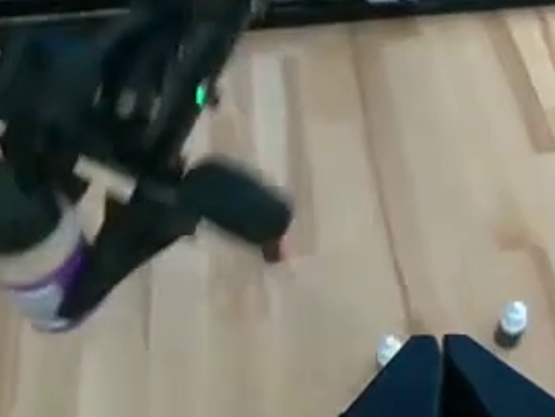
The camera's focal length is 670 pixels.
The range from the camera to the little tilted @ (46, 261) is 33.9 cm.
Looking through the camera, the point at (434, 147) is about 58.4 cm away.
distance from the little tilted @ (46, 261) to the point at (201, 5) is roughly 14.2 cm
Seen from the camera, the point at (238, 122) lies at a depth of 62.9 cm.
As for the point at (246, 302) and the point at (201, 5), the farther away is the point at (246, 302).
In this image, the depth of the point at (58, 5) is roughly 73.7 cm.
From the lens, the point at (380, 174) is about 57.3 cm away.
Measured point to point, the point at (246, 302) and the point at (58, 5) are 40.5 cm apart.
